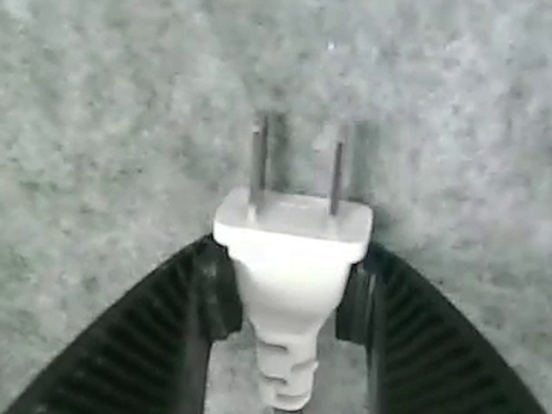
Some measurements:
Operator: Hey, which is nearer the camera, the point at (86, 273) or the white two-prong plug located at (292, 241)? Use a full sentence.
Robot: Of the point at (86, 273) and the white two-prong plug located at (292, 241), the camera is closer to the white two-prong plug located at (292, 241).
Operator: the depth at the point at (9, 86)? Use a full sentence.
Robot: The point at (9, 86) appears at a camera distance of 125 millimetres.
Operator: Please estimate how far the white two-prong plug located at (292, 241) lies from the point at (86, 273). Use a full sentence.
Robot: The vector from the white two-prong plug located at (292, 241) to the point at (86, 273) has a length of 53 millimetres.
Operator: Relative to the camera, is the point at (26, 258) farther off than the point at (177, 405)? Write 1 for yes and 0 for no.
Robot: 1
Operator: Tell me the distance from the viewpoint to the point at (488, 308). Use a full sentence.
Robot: As far as I can tell, the point at (488, 308) is 149 millimetres from the camera.
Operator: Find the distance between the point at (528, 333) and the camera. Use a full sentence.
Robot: The point at (528, 333) lies at roughly 152 millimetres from the camera.
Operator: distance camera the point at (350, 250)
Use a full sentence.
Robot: The range from the camera to the point at (350, 250) is 119 millimetres.
